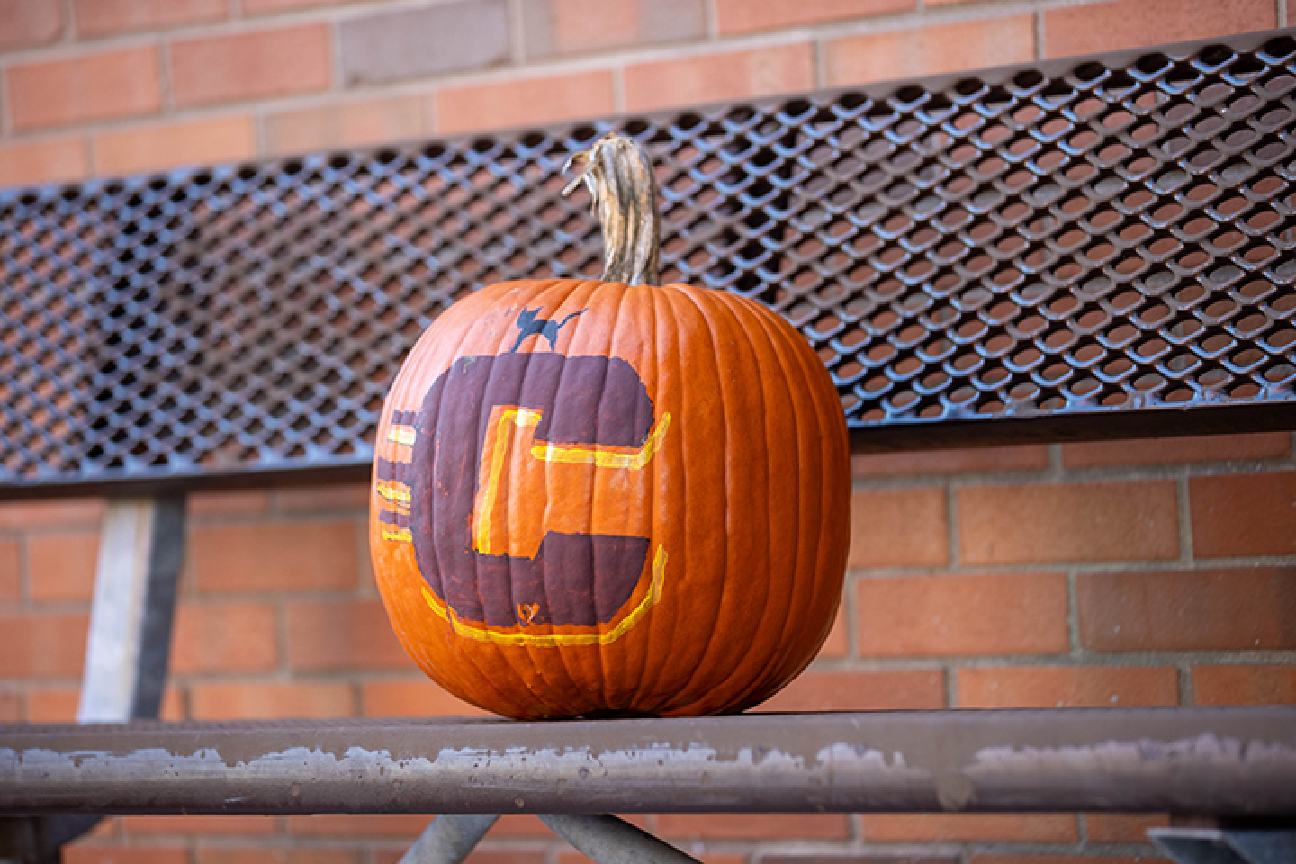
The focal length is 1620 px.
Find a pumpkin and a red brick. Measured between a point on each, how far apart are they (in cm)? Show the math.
Pumpkin: at (609, 486), depth ≈ 96.6 cm
Red brick: at (1068, 522), depth ≈ 128.8 cm
Offset in the image plane ≈ 35.9 cm
Depth offset = 128.8 − 96.6 = 32.2 cm
Total distance = √(offset in the image plane² + depth offset²) = √(35.9² + 32.2²) = 48.2 cm
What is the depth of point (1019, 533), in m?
1.302
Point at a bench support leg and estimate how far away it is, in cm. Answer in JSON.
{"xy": [132, 611], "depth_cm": 134.5}
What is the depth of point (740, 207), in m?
1.278
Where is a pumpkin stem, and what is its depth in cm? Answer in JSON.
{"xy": [621, 207], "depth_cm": 108.0}
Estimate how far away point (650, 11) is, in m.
1.401
